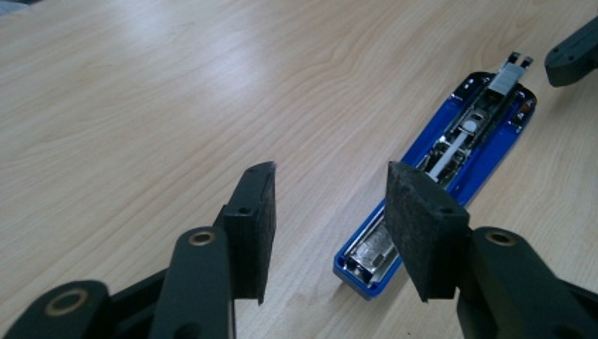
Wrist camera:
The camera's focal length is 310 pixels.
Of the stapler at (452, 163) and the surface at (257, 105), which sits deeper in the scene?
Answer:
the surface at (257, 105)
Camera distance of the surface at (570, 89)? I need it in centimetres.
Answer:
25.7 centimetres
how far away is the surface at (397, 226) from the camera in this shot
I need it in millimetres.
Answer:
96 millimetres
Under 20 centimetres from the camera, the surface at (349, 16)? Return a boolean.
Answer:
false
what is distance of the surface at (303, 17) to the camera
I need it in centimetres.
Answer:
33.6 centimetres
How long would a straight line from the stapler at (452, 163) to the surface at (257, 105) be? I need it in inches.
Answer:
6.1 inches
